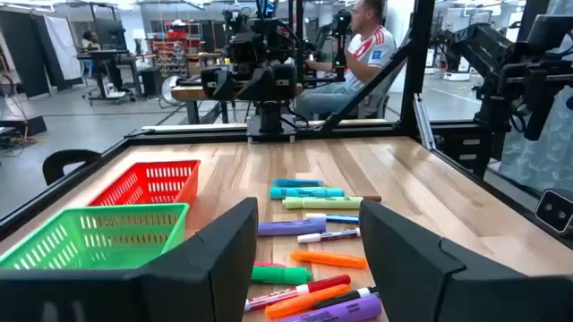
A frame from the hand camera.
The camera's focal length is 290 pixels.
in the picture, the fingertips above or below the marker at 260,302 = above
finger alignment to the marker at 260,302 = left by 3.8cm, then down by 16.7cm
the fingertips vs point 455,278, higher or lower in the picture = higher
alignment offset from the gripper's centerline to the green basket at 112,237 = left by 22.9cm, then down by 15.2cm
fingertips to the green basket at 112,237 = 34.4cm
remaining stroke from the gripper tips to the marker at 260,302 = 12.1cm
